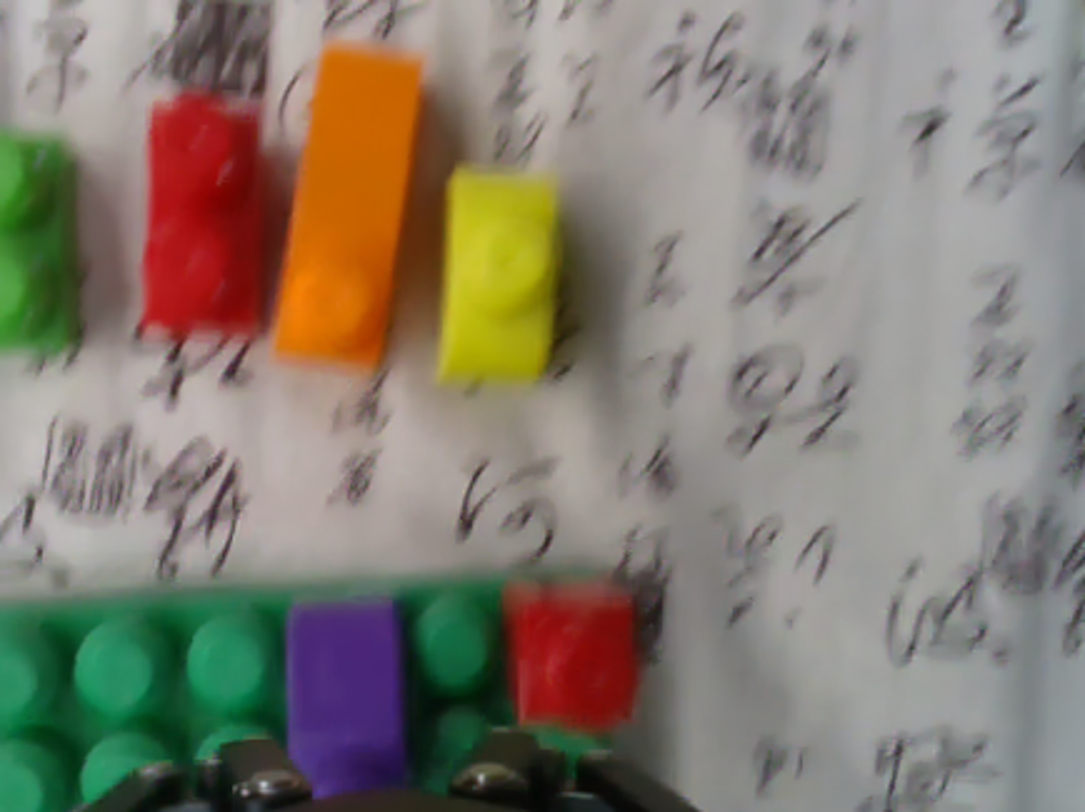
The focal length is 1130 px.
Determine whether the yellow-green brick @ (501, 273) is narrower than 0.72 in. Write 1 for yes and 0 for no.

0

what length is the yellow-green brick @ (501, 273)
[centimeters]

6.1 cm

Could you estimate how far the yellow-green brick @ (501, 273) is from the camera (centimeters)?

30.5 cm

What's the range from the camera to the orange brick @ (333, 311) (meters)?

0.301 m

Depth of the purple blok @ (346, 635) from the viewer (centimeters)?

31.1 cm

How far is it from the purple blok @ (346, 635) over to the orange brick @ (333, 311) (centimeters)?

8.9 cm

